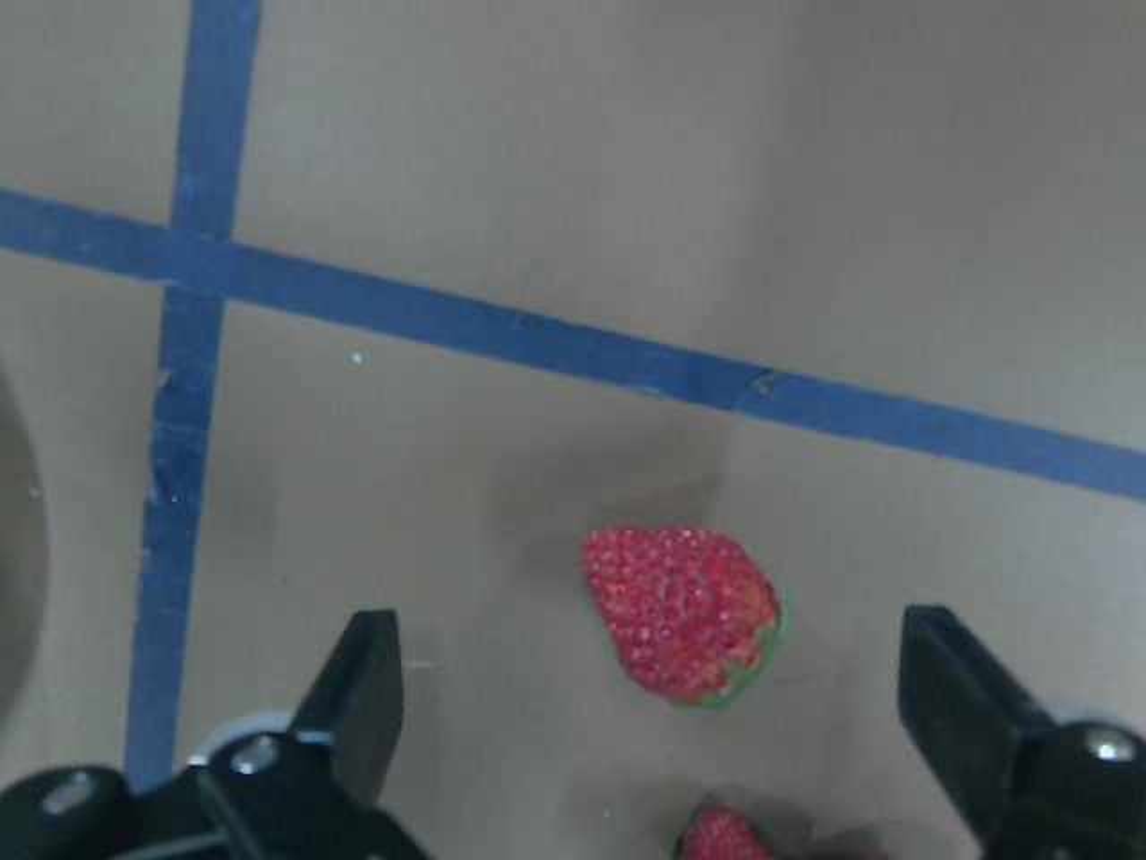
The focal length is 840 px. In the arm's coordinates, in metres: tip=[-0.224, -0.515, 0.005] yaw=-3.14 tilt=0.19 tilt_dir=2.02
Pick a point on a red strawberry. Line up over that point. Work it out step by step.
Red strawberry: pixel (693, 617)
Going straight down, the gripper lands at: (648, 630)
Gap right in the picture ≈ 0.006 m
Gap up in the picture ≈ 0.010 m
Picture right, in the arm's axes = (cos(yaw), sin(yaw)) = (cos(-3.14), sin(-3.14)) = (-1.000, -0.002)
Picture up, in the arm's axes = (-sin(yaw), cos(yaw)) = (0.002, -1.000)
Move = gap right × picture right + gap up × picture up = 0.006 × (-1.000, -0.002) + 0.010 × (0.002, -1.000) = (-0.006, -0.010) m
Goal = tip + move = (-0.224, -0.515) + (-0.006, -0.010) = (-0.230, -0.525) m
Length of the move = √((-0.006)² + (-0.010)²) = 0.012 m
Already lined up (within 0.02 m)? 0.012 < 0.02, so yes
